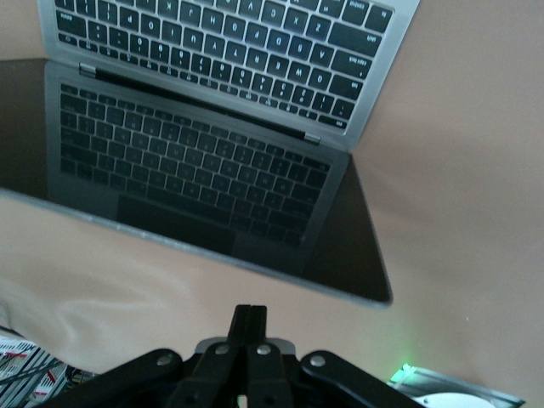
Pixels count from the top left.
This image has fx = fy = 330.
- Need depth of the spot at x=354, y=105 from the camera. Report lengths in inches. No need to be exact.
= 11
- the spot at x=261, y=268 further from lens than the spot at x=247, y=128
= no
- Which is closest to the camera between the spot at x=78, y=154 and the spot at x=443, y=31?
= spot at x=78, y=154
